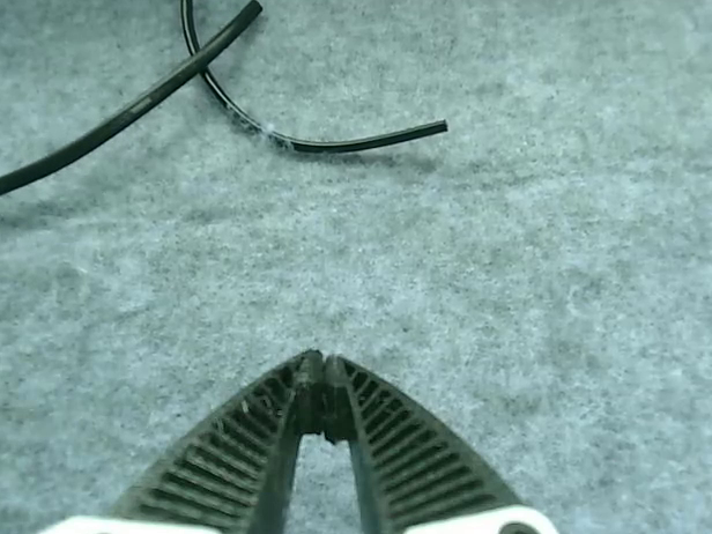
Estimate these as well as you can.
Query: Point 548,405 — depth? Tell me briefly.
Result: Somewhere near 14.4cm.
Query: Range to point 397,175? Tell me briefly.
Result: Its depth is about 17.3cm.
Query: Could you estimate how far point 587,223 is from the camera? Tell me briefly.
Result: About 16.4cm.
